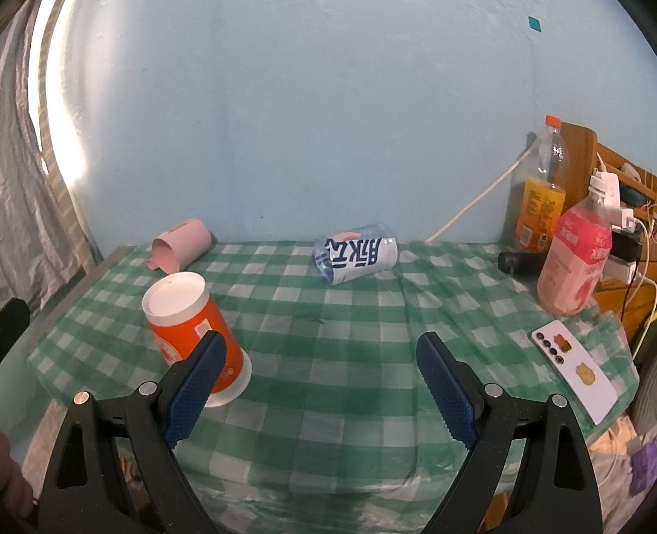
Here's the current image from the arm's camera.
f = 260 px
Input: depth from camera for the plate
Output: Plate not visible.
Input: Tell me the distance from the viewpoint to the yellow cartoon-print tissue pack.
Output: Not in this picture.
Input: Point to a blue-and-white cup, then give the depth in cm.
Output: (356, 253), 34.0 cm
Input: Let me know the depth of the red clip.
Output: Not visible.
